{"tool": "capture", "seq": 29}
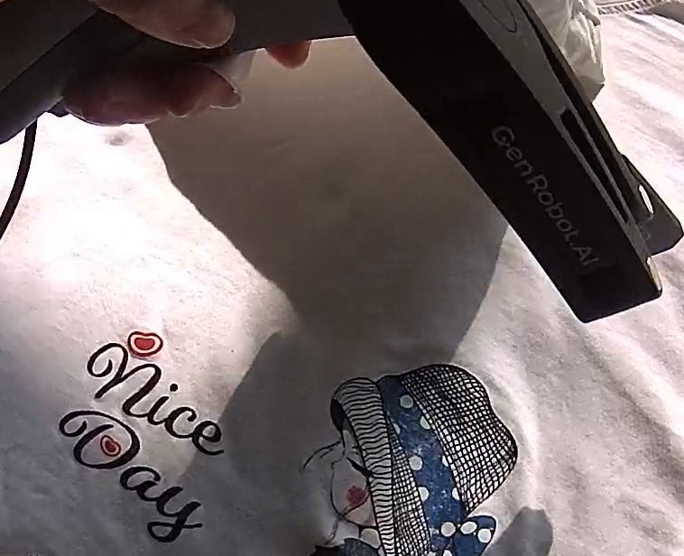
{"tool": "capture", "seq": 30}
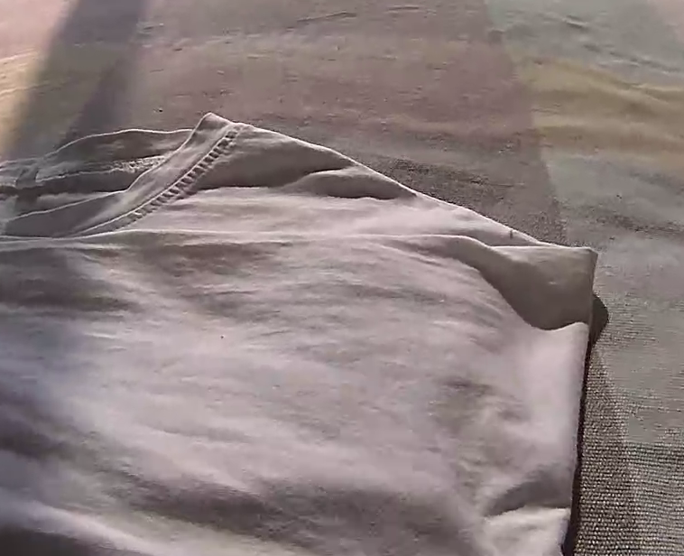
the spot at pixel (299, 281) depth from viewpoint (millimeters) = 231
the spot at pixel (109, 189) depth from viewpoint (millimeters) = 286
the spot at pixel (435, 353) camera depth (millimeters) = 208
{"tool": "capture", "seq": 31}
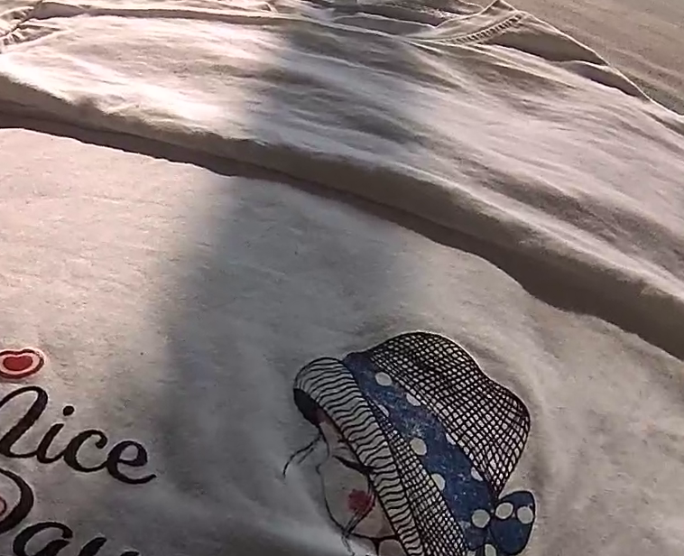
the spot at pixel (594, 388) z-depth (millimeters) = 183
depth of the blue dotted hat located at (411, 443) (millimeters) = 162
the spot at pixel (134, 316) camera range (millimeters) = 180
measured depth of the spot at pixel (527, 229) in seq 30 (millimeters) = 279
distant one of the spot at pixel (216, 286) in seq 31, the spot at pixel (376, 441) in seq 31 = spot at pixel (216, 286) in seq 31
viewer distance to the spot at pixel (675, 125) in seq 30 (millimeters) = 367
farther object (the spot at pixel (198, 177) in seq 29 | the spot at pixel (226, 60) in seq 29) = spot at pixel (198, 177) in seq 29
